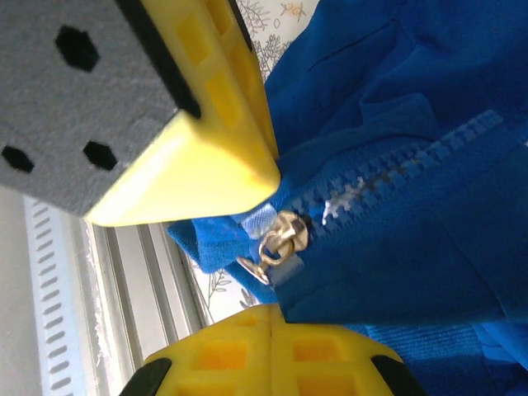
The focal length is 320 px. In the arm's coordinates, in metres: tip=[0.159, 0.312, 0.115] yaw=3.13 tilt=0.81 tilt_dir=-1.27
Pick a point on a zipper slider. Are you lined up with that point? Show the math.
Zipper slider: at (286, 238)
Going straight down, the gripper lands at: (324, 312)
Error right in the image ≈ 0.010 m (measured in the arm's xy plane; from this camera angle, the point appears left of the landing spot)
Error up in the image ≈ 0.020 m
Image right, in the arm's axes = (cos(yaw), sin(yaw)) = (cos(3.13), sin(3.13)) = (-1.000, 0.012)
Image up, in the arm's axes = (-sin(yaw), cos(yaw)) = (-0.012, -1.000)
Move = error right · image right + error up · image up = 0.010 · (-1.000, 0.012) + 0.020 · (-0.012, -1.000) = (-0.010, -0.020) m
Goal = tip + move = (0.159, 0.312) + (-0.010, -0.020) = (0.149, 0.292) m
Distance to move = √((-0.010)² + (-0.020)²) = 0.022 m
Lined up (within 0.02 m)? 0.022 ≥ 0.02, so no
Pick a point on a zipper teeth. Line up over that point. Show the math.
Zipper teeth: at (388, 172)
Going straight down, the gripper lands at: (324, 312)
Error right in the image ≈ 0.037 m
Error up in the image ≈ 0.035 m
Image right, in the arm's axes = (cos(yaw), sin(yaw)) = (cos(3.13), sin(3.13)) = (-1.000, 0.012)
Image up, in the arm's axes = (-sin(yaw), cos(yaw)) = (-0.012, -1.000)
Move = error right · image right + error up · image up = 0.037 · (-1.000, 0.012) + 0.035 · (-0.012, -1.000) = (-0.037, -0.035) m
Goal = tip + move = (0.159, 0.312) + (-0.037, -0.035) = (0.122, 0.277) m
Distance to move = √((-0.037)² + (-0.035)²) = 0.051 m
Lined up before the move (within 0.02 m)? 0.051 ≥ 0.02, so no
